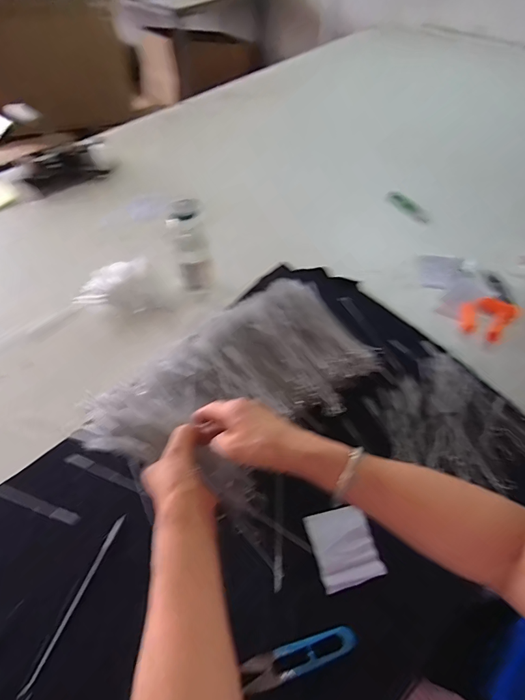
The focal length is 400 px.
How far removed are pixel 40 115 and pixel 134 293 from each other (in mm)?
1414

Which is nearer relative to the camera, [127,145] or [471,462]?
[471,462]

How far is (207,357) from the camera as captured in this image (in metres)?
0.552

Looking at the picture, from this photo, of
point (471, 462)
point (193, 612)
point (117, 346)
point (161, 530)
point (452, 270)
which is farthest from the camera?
point (452, 270)

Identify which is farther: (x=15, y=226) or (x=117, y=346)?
(x=15, y=226)

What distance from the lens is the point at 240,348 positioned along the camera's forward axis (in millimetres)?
557

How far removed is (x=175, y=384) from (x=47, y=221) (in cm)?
57.1

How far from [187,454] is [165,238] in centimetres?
46.2

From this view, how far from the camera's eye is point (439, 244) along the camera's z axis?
1.332 metres

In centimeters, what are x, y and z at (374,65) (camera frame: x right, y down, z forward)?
(33.8, -85.6, 121.8)

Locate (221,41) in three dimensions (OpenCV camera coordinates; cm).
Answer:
(-18.0, -136.4, 179.0)

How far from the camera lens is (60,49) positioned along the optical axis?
4.915 feet

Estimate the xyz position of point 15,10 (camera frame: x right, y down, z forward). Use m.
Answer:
(-0.847, -1.167, 1.391)

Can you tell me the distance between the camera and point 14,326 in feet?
2.101

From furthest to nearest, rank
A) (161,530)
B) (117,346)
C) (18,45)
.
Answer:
(18,45) > (117,346) > (161,530)

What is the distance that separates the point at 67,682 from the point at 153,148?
0.919 m

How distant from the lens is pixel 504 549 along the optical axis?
13.35 inches

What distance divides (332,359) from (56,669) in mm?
446

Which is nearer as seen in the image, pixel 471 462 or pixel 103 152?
pixel 471 462

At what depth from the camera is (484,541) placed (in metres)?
0.344

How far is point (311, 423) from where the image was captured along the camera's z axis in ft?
1.755

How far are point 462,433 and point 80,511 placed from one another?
483mm

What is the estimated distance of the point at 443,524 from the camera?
1.158 feet
